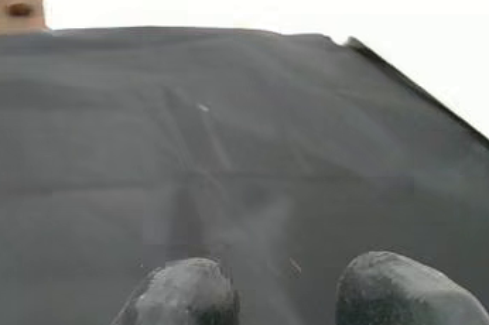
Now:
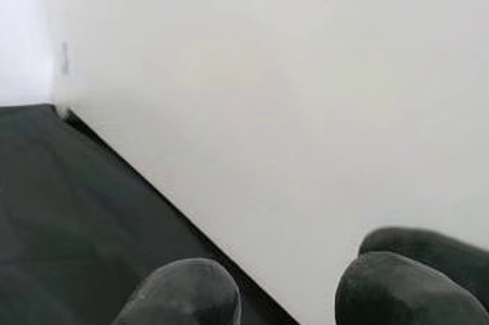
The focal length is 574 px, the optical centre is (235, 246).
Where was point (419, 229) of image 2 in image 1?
out of view
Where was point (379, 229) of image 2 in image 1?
out of view
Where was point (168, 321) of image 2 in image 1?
on the gripper
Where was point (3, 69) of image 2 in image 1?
out of view
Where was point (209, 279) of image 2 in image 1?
on the gripper
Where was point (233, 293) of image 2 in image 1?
on the gripper
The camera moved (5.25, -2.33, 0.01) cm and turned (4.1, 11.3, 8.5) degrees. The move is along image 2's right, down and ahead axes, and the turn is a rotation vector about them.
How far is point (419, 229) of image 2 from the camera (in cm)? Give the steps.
In image 1: out of view, so can't triangulate
Estimated depth ≈ 16.9 cm
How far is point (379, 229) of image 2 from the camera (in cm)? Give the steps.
In image 1: out of view, so can't triangulate
Estimated depth ≈ 18.7 cm
